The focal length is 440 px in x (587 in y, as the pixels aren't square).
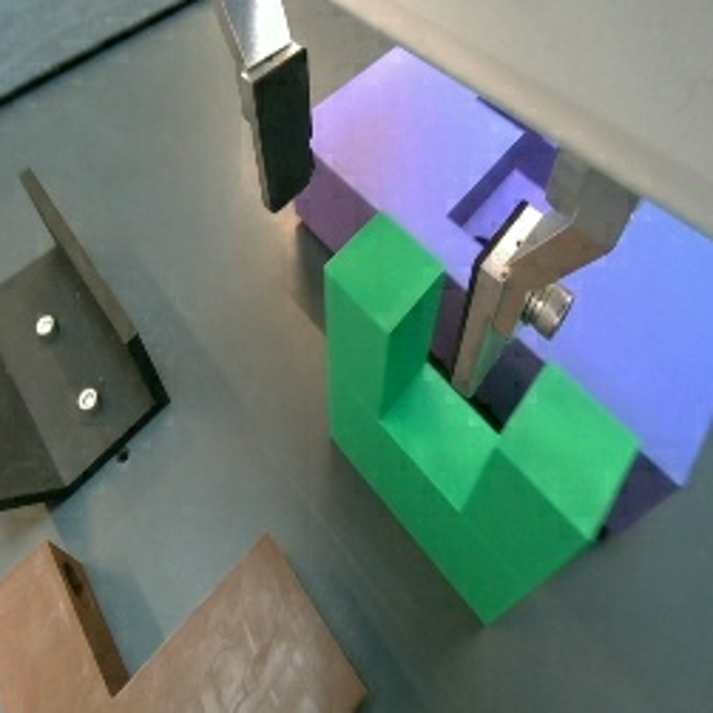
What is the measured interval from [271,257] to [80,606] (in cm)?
17.5

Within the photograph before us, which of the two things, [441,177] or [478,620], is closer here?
[478,620]

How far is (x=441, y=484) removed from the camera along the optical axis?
167 millimetres

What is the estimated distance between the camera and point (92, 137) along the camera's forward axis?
33.0cm

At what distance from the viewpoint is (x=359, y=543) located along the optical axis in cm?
21.1

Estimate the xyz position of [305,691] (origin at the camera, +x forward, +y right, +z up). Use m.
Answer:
(0.158, -0.018, -0.091)

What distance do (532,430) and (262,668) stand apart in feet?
0.38

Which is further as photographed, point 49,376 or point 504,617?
point 49,376

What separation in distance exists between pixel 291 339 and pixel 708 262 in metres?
0.22

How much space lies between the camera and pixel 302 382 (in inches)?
9.71

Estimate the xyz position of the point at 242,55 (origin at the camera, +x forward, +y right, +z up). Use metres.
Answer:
(0.122, -0.032, 0.063)

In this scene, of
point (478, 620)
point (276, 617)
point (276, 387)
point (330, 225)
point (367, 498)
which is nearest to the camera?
point (276, 617)

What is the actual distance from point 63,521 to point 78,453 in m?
0.03

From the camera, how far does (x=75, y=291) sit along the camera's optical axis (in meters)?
0.26

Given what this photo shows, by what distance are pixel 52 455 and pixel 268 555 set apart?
0.12 m

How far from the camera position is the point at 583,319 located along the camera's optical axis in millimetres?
202

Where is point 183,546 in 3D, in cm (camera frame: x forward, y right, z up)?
(20.8, -8.2, -6.8)

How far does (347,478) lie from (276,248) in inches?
4.99

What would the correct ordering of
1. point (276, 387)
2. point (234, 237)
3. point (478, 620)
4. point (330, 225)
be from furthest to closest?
point (234, 237) > point (330, 225) > point (276, 387) > point (478, 620)

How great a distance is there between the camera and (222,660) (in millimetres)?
162

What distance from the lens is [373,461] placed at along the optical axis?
20.3 cm

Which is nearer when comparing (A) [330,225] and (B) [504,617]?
(B) [504,617]

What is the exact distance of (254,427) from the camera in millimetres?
234
